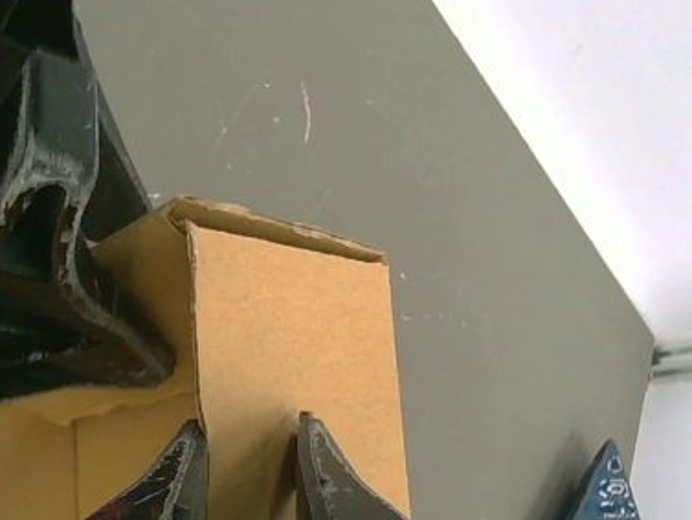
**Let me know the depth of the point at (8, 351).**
approx. 16cm

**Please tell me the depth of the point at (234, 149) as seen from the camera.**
approx. 40cm

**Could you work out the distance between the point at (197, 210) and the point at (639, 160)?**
approx. 60cm

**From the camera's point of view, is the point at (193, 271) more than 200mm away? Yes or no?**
no

